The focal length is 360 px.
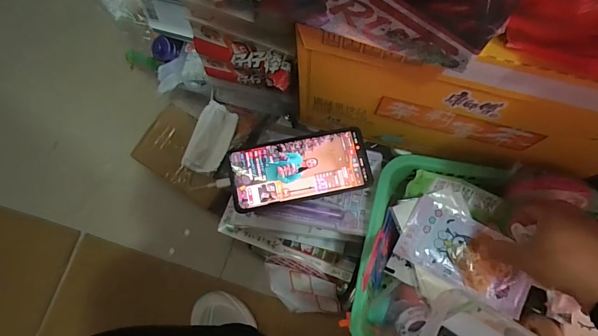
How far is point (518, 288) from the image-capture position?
39.8 centimetres

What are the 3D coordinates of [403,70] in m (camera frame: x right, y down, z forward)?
(0.089, -0.083, 0.310)

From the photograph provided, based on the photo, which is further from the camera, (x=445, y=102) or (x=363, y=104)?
(x=363, y=104)

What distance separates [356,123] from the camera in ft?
1.425

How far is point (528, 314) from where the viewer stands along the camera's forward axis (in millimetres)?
412

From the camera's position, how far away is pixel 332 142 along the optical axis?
437mm

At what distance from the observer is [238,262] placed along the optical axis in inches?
26.72

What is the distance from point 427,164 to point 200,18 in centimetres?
30.3

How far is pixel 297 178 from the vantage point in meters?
0.422

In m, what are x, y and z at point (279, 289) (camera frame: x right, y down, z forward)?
(-0.032, 0.201, 0.599)

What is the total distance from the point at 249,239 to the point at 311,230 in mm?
129

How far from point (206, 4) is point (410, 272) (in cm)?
35.9

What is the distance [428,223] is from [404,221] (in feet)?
0.091

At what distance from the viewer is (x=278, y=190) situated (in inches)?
16.43

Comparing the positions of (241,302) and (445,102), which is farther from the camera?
(241,302)

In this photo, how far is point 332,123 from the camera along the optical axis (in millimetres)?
450

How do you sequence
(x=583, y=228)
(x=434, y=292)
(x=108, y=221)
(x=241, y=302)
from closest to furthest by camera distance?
(x=583, y=228) → (x=434, y=292) → (x=241, y=302) → (x=108, y=221)

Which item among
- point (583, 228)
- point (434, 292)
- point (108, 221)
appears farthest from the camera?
point (108, 221)

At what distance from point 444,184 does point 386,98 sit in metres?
0.142

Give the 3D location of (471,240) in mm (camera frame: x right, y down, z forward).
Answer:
(194, 82, 406)

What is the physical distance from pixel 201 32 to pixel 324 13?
0.198 metres

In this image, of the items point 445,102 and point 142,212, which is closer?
point 445,102

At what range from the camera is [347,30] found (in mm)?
259
